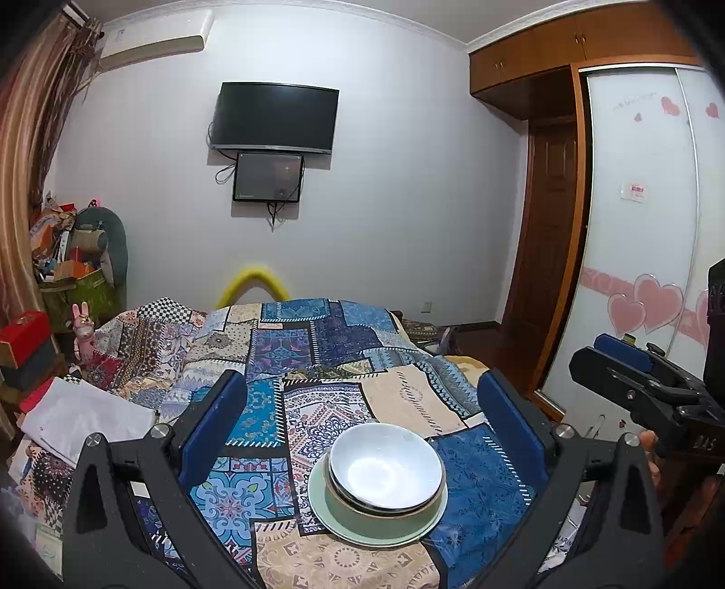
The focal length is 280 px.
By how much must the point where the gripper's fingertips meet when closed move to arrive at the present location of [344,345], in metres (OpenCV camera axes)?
(-0.058, 0.126, 0.714)

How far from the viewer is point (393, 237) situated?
6.158ft

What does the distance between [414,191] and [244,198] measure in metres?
1.117

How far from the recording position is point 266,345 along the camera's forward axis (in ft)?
2.774

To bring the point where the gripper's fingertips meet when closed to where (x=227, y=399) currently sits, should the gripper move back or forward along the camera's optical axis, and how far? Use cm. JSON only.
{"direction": "back", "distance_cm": 4.2}

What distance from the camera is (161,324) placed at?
2.811ft

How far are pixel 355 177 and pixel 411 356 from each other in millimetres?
1276

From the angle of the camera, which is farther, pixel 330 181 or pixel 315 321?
pixel 330 181

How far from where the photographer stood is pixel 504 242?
2.249 metres

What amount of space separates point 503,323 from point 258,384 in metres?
2.390

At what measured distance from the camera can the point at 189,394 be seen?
57.0cm

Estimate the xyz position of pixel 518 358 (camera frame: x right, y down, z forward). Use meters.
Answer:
(1.312, 0.551, 2.055)

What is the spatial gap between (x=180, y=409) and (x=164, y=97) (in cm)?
178.8

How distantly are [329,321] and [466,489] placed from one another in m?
0.730

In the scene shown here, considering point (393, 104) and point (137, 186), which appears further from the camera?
point (393, 104)

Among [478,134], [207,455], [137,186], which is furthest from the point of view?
[478,134]

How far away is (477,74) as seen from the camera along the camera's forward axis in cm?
156.8

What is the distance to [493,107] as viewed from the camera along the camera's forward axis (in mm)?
1811

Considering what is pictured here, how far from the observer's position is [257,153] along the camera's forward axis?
135.8 centimetres

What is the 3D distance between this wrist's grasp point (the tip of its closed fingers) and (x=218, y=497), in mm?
356

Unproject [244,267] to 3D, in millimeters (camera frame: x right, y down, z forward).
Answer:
(-729, -160, 1601)

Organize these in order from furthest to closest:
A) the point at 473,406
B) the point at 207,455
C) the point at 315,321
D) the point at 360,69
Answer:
the point at 360,69 > the point at 315,321 > the point at 473,406 > the point at 207,455

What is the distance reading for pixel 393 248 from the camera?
1901 millimetres

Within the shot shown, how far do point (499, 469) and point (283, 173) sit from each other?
1.611m

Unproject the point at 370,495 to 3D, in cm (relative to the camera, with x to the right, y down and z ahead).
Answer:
(0.9, 25.5, 28.3)

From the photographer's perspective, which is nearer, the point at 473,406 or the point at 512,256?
the point at 473,406

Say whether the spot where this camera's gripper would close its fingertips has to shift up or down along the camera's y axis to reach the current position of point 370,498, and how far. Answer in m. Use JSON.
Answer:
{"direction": "down", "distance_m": 0.221}
